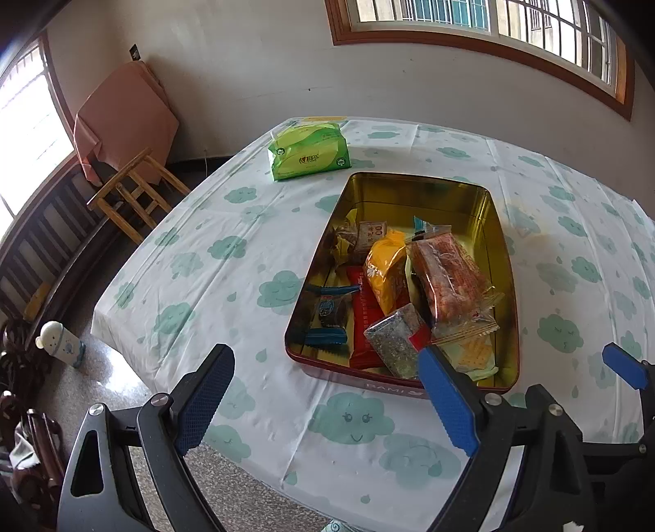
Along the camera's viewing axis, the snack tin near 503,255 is 0.195 m out.
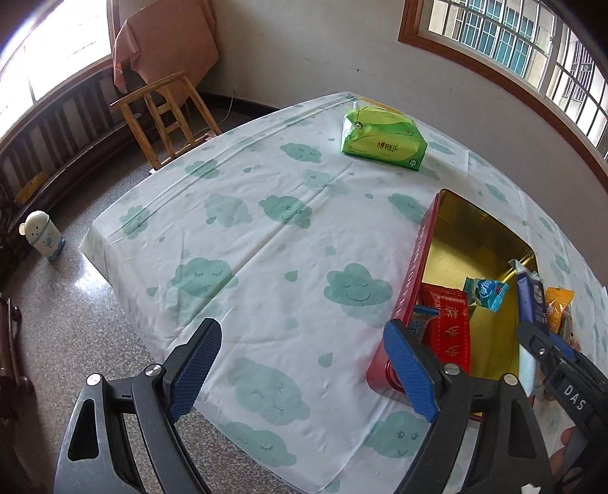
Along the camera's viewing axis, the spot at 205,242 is 0.236 m out.
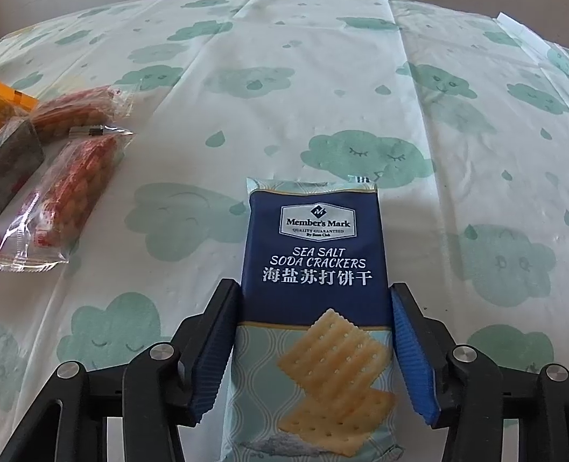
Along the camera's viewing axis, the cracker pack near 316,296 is 0.109 m out.
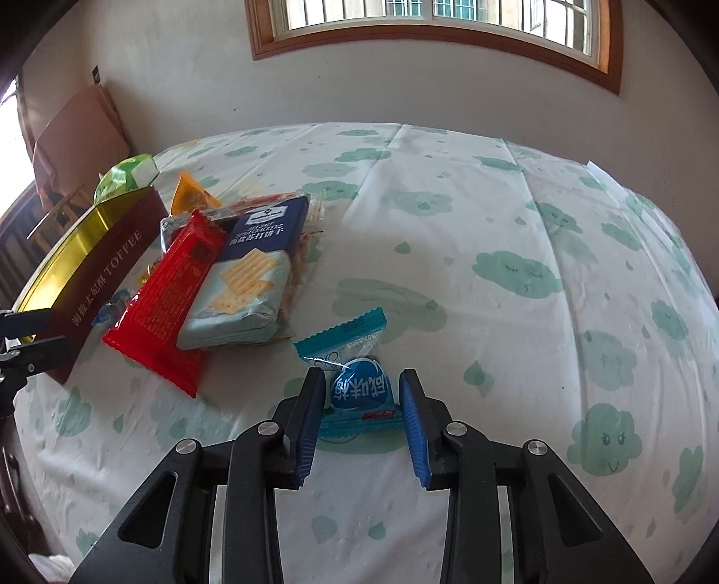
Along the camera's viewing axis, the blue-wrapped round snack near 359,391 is 0.102 m out.
